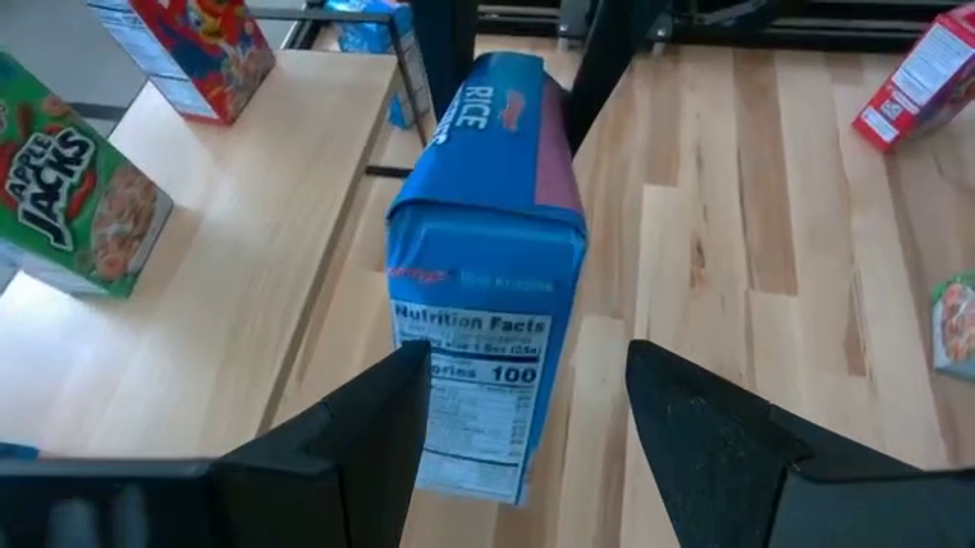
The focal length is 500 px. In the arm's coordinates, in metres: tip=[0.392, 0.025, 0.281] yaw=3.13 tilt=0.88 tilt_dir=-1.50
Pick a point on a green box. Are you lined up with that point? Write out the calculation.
Green box: pixel (86, 210)
Where the gripper would land, going straight down: (537, 379)
Gap right in the picture ≈ -0.238 m
Gap up in the picture ≈ 0.126 m
Picture right, in the arm's axes = (cos(yaw), sin(yaw)) = (cos(3.13), sin(3.13)) = (-1.000, 0.012)
Picture up, in the arm's axes = (-sin(yaw), cos(yaw)) = (-0.012, -1.000)
Move = gap right · picture right + gap up · picture up = -0.238 · (-1.000, 0.012) + 0.126 · (-0.012, -1.000) = (0.236, -0.129) m
Target = tip + move = (0.392, 0.025) + (0.236, -0.129) = (0.628, -0.104) m
Length of the move = √(0.236² + (-0.129)²) = 0.269 m
Lined up (within 0.02 m)? 0.269 ≥ 0.02, so no
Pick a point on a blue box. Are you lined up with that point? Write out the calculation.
Blue box: pixel (363, 37)
Where the gripper would land, going straight down: (537, 379)
Gap right in the picture ≈ -0.143 m
Gap up in the picture ≈ 0.376 m
Picture right, in the arm's axes = (cos(yaw), sin(yaw)) = (cos(3.13), sin(3.13)) = (-1.000, 0.012)
Picture up, in the arm's axes = (-sin(yaw), cos(yaw)) = (-0.012, -1.000)
Move = gap right · picture right + gap up · picture up = -0.143 · (-1.000, 0.012) + 0.376 · (-0.012, -1.000) = (0.138, -0.378) m
Target = tip + move = (0.392, 0.025) + (0.138, -0.378) = (0.530, -0.353) m
Length of the move = √(0.138² + (-0.378)²) = 0.402 m
Lined up (within 0.02 m)? 0.402 ≥ 0.02, so no
